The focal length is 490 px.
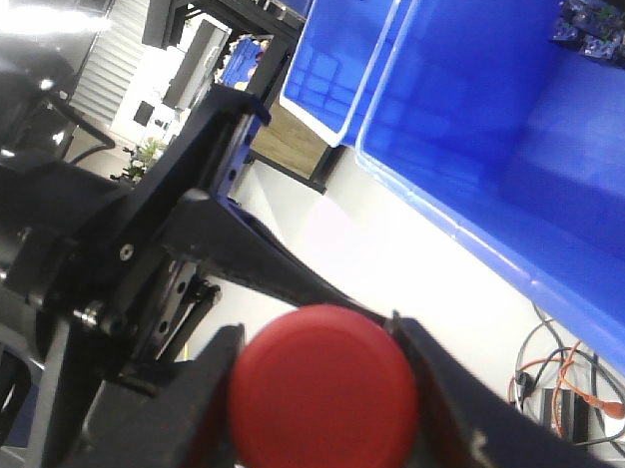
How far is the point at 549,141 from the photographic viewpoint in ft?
1.48

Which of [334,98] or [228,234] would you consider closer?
[228,234]

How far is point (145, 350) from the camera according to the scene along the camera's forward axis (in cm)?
18.2

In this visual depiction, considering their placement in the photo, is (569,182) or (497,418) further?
(569,182)

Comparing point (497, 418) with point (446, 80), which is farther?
point (446, 80)

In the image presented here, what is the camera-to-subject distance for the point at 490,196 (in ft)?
1.62

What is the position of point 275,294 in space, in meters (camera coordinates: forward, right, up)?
(0.163, -0.012, -0.020)

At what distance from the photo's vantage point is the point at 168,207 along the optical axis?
0.576 ft

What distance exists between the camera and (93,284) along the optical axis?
0.533 feet

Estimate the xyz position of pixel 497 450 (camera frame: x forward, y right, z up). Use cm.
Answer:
(6.6, 2.5, -2.9)

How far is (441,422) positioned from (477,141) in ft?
1.46

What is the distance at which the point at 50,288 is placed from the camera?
153 mm

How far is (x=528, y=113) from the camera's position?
1.590 feet

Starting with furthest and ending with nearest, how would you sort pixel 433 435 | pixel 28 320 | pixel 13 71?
pixel 28 320
pixel 13 71
pixel 433 435

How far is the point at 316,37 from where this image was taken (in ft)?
2.73

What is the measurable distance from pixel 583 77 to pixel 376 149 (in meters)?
0.19

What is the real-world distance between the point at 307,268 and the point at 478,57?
37.6cm

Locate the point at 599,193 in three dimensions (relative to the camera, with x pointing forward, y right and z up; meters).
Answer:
(0.392, 0.229, 0.033)

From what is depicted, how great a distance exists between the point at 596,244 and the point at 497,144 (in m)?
0.15

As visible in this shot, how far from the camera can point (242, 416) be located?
8.8 centimetres

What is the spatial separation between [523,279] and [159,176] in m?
0.17

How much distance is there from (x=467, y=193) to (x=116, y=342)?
39.7cm

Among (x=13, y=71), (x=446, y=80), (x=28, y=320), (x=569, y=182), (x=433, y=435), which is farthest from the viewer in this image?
(x=446, y=80)
